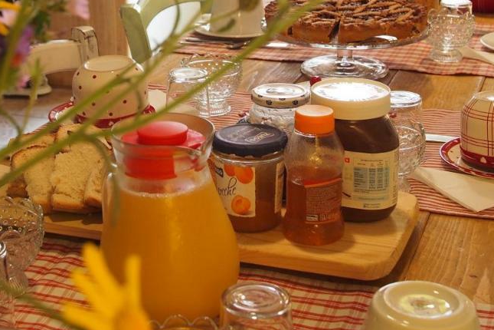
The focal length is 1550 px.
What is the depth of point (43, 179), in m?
1.797
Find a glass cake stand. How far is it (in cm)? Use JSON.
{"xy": [350, 57], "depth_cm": 248.5}
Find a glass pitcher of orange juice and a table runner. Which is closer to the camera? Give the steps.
Glass pitcher of orange juice: at (169, 216), depth ≈ 149.4 cm
Table runner: at (407, 59), depth ≈ 250.9 cm
Compare the depths: 149.4 < 250.9
Closer: glass pitcher of orange juice
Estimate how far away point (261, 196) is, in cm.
169.2
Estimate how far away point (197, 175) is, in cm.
150.8
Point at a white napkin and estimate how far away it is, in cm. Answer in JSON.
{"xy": [482, 187], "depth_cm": 187.7}
